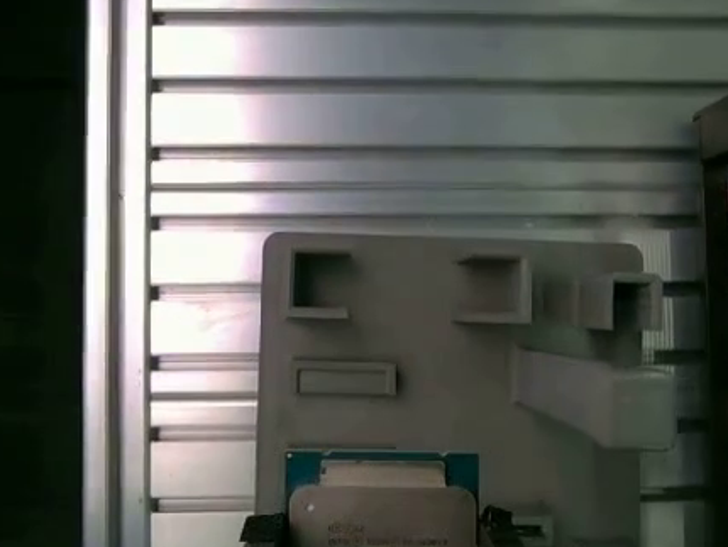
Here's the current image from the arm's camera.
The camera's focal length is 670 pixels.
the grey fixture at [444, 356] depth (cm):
38.0
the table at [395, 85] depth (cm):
39.4
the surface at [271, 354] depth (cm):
37.3
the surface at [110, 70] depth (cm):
38.0
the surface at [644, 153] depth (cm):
40.2
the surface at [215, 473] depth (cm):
37.4
